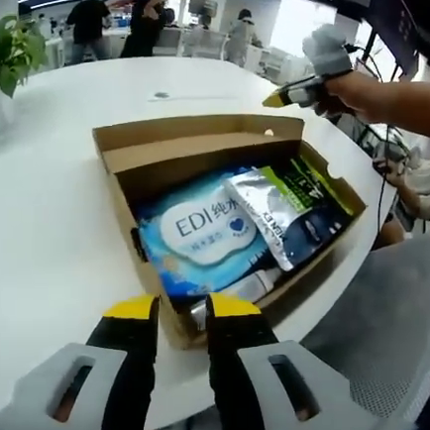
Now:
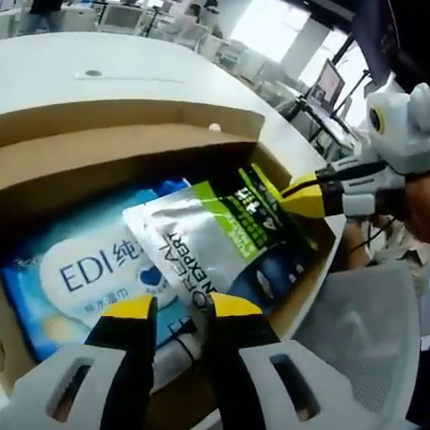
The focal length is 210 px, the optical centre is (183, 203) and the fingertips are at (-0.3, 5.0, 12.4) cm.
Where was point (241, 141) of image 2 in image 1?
[289, 139]
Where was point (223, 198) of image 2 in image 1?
[280, 177]
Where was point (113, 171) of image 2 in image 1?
[209, 159]
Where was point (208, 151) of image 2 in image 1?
[268, 146]
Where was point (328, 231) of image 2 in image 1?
[359, 201]
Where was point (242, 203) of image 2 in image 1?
[293, 180]
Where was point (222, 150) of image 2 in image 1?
[277, 145]
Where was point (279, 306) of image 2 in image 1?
[324, 247]
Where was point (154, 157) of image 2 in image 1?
[233, 150]
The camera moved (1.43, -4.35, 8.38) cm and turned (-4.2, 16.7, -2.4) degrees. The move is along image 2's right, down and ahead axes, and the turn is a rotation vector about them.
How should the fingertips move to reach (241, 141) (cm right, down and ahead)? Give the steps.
In image 1: (289, 139)
Lens distortion: too large to triangulate
Estimated depth ≈ 22.0 cm
Right of the camera ≈ 6.5 cm
Down from the camera ≈ -6.9 cm
From the fingertips = (right, down, depth) - fingertips = (6.5, -6.9, 22.0) - (-0.3, 5.0, 12.4) = (6.8, -11.9, 9.6) cm
Would closing now pinch that exact spot? no
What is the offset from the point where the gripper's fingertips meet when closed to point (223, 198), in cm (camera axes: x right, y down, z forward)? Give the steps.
In image 1: (280, 177)
Lens distortion: too large to triangulate
Estimated depth ≈ 17.8 cm
Right of the camera = (x - centre x) × depth / focal length = (223 - 183) × 17.8 / 210 = 3.4 cm
Down from the camera = (y - centre y) × depth / focal length = (198 - 203) × 17.8 / 210 = -0.4 cm
From the fingertips = (right, down, depth) - fingertips = (3.4, -0.4, 17.8) - (-0.3, 5.0, 12.4) = (3.7, -5.4, 5.4) cm
Would closing now pinch that exact spot? no
